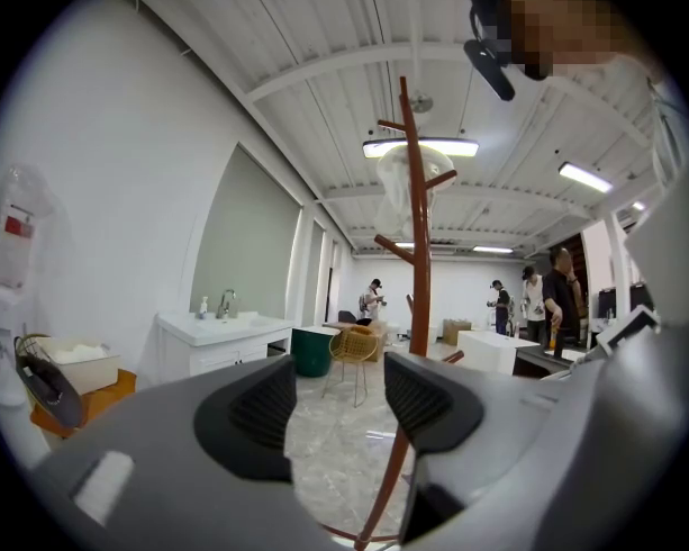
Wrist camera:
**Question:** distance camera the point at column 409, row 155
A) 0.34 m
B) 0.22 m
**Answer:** A

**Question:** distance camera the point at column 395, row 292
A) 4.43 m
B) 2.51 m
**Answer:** A

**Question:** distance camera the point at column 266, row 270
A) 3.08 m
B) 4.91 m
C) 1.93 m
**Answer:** C

